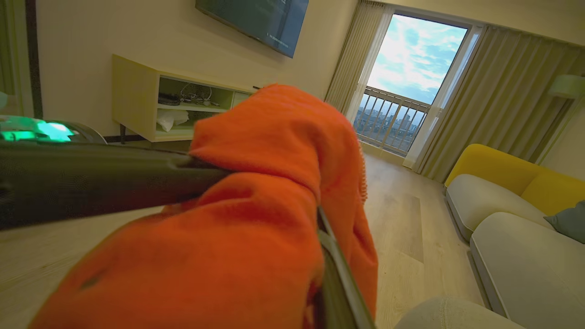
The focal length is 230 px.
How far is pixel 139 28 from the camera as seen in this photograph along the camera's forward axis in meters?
1.176

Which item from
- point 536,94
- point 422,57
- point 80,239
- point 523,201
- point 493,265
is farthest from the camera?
point 422,57

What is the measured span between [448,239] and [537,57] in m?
2.815

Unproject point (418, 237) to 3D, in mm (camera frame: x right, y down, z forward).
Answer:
(789, 462, 1412)

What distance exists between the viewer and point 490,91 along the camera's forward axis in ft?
9.237

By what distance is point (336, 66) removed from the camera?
11.722ft

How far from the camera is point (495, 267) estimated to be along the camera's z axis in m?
1.038

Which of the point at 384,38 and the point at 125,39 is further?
the point at 384,38

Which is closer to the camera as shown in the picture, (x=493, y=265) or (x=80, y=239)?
(x=80, y=239)

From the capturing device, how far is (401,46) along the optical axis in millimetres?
3339

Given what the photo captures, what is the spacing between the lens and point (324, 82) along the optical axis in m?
3.457

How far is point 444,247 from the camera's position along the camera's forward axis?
54.43 inches

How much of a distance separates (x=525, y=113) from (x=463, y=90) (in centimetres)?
73.6

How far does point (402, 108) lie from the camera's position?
3434 mm

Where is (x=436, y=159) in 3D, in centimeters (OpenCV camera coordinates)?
(201.2, -5.8, 316.7)

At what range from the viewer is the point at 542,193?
183.8cm

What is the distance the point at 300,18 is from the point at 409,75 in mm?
2041

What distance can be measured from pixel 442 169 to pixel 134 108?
3509mm

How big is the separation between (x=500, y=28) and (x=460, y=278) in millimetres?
3293

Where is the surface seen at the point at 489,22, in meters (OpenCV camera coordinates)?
(2.461, -1.769, 2.729)

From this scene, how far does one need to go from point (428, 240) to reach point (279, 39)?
6.427 ft

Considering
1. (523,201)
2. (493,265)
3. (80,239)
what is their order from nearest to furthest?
(80,239) → (493,265) → (523,201)

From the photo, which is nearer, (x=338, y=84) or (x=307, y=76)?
(x=307, y=76)
